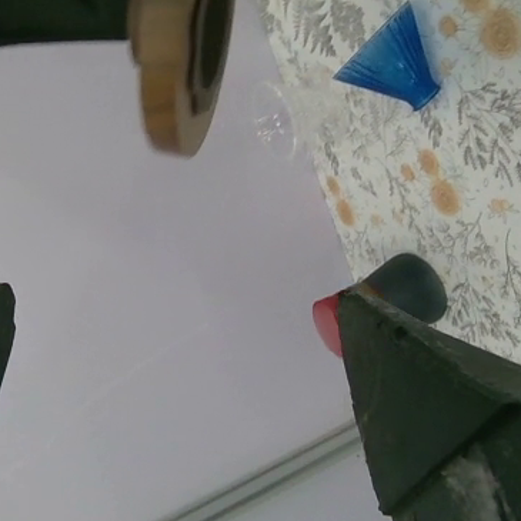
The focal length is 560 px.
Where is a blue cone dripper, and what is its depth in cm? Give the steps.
Location: (388, 64)
Edges: (370, 39), (430, 99)
Size in pixels = √((430 − 370)² + (99 − 39)²) = 85 px
Physical size ≈ 8.7 cm
Depth = focal length × physical size / size in pixels = 560 × 8.7 / 85 = 57.3 cm
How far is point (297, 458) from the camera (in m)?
0.775
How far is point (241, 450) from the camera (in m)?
0.772
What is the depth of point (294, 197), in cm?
80.1
